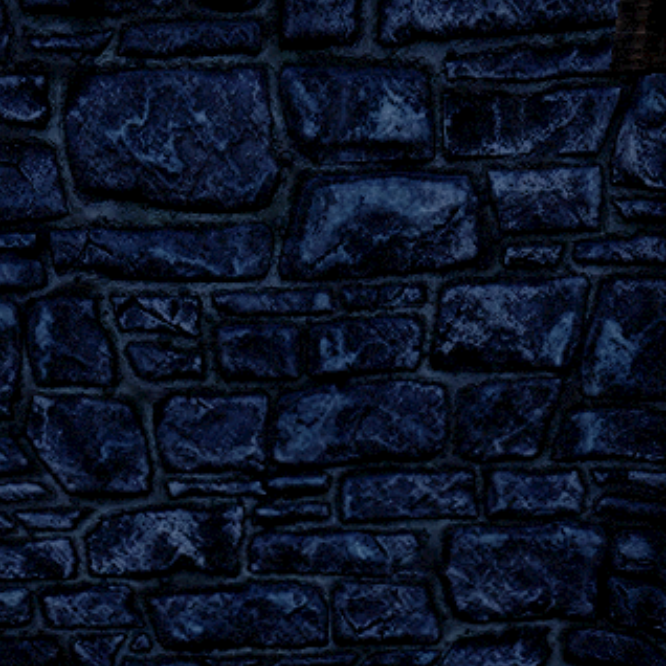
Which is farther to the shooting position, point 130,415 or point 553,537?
point 553,537

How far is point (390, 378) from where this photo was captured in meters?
4.38

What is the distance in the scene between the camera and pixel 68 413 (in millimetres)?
4103

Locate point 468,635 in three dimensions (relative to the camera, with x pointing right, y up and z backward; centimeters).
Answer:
(95, -221, -506)

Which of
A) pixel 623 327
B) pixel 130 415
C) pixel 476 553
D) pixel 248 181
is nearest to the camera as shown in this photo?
pixel 248 181

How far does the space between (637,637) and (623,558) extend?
2.11ft

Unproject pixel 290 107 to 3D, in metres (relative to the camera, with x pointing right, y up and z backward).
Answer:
(-0.26, 1.25, -3.82)

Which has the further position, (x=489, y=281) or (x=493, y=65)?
(x=489, y=281)

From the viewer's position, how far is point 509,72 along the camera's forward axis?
3.96 metres

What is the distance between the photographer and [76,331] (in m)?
3.97

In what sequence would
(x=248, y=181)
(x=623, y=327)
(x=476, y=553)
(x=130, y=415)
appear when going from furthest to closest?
(x=476, y=553), (x=623, y=327), (x=130, y=415), (x=248, y=181)

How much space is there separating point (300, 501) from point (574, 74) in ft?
9.82

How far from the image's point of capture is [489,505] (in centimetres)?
476

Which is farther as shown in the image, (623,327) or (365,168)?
(623,327)

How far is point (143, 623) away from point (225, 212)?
301 cm

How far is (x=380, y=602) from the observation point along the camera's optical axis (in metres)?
4.87

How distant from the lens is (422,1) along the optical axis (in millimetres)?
3782

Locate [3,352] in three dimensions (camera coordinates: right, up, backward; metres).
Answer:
(-2.08, -0.12, -3.93)

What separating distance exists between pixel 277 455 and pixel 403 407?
0.87m

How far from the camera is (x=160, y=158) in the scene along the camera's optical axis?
148 inches

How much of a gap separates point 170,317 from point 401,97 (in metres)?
1.81

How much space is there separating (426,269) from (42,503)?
294 cm

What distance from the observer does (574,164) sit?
417cm
